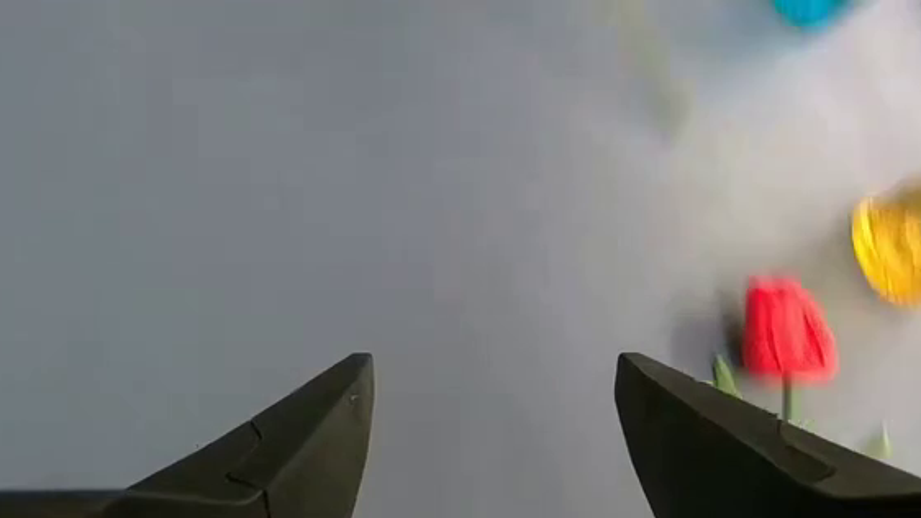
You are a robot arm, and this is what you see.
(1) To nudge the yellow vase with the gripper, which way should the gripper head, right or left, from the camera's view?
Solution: right
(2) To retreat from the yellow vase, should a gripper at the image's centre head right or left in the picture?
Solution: left
